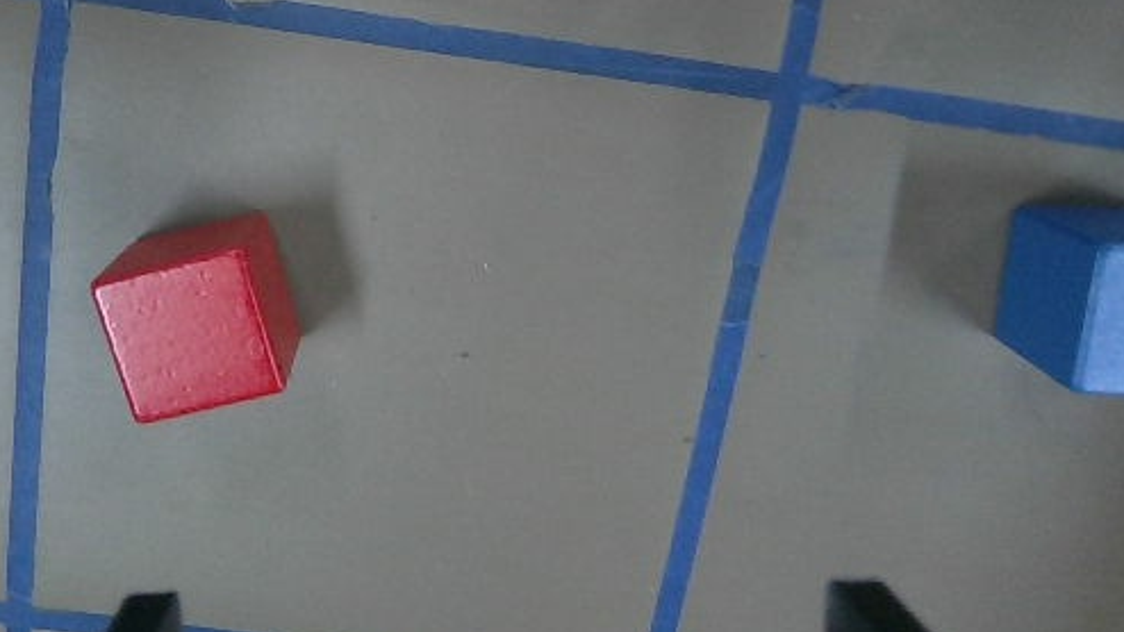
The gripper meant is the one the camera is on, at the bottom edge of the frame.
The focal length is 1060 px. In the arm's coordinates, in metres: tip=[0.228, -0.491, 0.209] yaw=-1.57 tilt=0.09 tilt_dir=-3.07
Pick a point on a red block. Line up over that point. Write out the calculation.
Red block: at (194, 305)
Going straight down, the gripper lands at: (454, 282)
Gap right in the picture ~ -0.080 m
Gap up in the picture ~ 0.006 m, ignoring height (the point only appears below the landing spot because of the viewpoint)
Picture right, in the arm's axes = (cos(yaw), sin(yaw)) = (cos(-1.57), sin(-1.57)) = (0.001, -1.000)
Picture up, in the arm's axes = (-sin(yaw), cos(yaw)) = (1.000, 0.001)
Move = gap right * picture right + gap up * picture up = -0.080 * (0.001, -1.000) + 0.006 * (1.000, 0.001) = (0.006, 0.080) m
Target = tip + move = (0.228, -0.491) + (0.006, 0.080) = (0.234, -0.411) m
Length of the move = sqrt(0.006**2 + 0.080**2) = 0.080 m
Lined up before the move (within 0.02 m)? 0.080 >= 0.02, so no
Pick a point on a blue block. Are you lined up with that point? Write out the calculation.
Blue block: at (1068, 317)
Going straight down, the gripper lands at: (454, 282)
Gap right in the picture ~ 0.191 m
Gap up in the picture ~ -0.005 m
Picture right, in the arm's axes = (cos(yaw), sin(yaw)) = (cos(-1.57), sin(-1.57)) = (0.001, -1.000)
Picture up, in the arm's axes = (-sin(yaw), cos(yaw)) = (1.000, 0.001)
Move = gap right * picture right + gap up * picture up = 0.191 * (0.001, -1.000) + (-0.005) * (1.000, 0.001) = (-0.005, -0.191) m
Target = tip + move = (0.228, -0.491) + (-0.005, -0.191) = (0.223, -0.682) m
Length of the move = sqrt((-0.005)**2 + (-0.191)**2) = 0.191 m
Lined up (within 0.02 m)? 0.191 >= 0.02, so no
